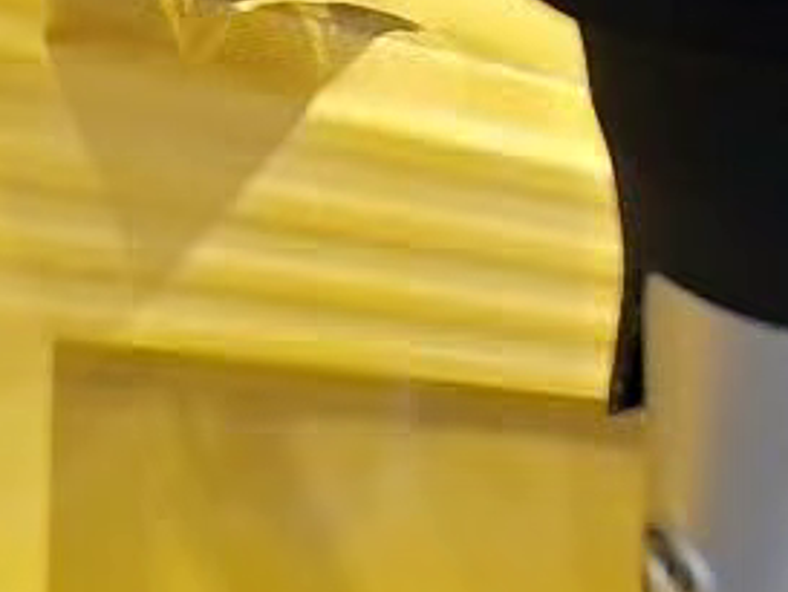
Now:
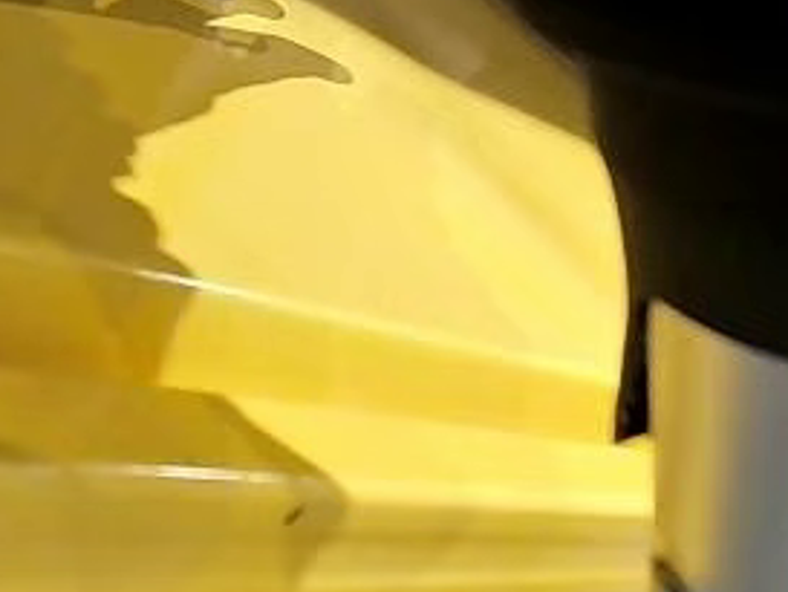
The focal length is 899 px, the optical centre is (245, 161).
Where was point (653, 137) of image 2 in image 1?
on the gripper
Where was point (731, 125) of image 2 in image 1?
on the gripper
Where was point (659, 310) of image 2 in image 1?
on the gripper
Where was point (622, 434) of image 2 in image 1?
on the gripper
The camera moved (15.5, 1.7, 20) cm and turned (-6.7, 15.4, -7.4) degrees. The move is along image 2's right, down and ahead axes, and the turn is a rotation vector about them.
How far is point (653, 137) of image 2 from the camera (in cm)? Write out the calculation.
Same point in image 1: it moves with the camera, so can't triangulate
Depth by eye ≈ 5.9 cm
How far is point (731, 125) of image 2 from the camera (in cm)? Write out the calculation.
Same point in image 1: it moves with the camera, so can't triangulate
Depth by eye ≈ 5.4 cm
